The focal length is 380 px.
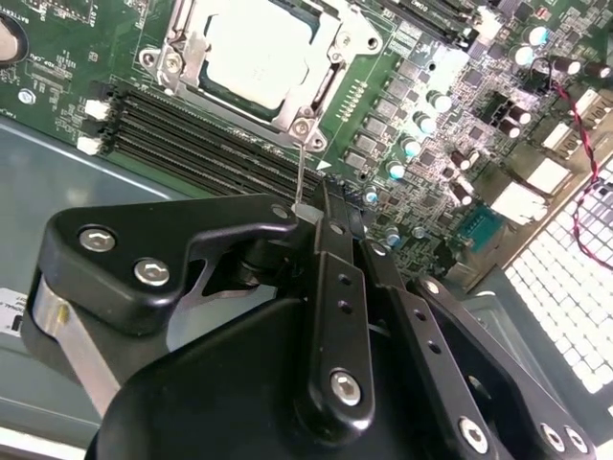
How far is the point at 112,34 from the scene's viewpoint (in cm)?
18.0

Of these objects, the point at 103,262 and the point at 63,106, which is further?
the point at 63,106

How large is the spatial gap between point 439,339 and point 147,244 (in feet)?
0.219

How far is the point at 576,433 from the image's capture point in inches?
3.18

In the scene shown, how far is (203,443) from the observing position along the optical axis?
52mm

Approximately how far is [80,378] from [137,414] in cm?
2.7

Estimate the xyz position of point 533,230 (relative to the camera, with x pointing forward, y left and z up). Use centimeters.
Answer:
(19.5, -11.8, -0.1)

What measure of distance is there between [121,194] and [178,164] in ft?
0.112

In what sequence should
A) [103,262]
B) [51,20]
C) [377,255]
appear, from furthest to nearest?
[51,20] > [377,255] > [103,262]

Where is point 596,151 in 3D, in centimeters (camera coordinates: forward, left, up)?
(17.8, -13.8, 3.6)

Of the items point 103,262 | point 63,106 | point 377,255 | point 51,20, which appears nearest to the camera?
point 103,262

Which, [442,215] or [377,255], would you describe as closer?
[377,255]

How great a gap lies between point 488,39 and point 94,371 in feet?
0.614

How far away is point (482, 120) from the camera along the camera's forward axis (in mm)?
196

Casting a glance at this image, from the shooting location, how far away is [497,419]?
85mm

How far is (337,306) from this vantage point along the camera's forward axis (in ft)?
0.267

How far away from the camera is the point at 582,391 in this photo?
5.66 inches

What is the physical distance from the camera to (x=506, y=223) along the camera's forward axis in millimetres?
214

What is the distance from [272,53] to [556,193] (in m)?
0.156

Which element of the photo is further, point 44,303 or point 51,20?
point 51,20

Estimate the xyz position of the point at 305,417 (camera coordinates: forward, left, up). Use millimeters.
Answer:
(60, 0, -30)

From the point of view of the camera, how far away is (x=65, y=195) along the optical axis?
0.180 m

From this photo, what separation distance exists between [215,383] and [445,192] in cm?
19.2
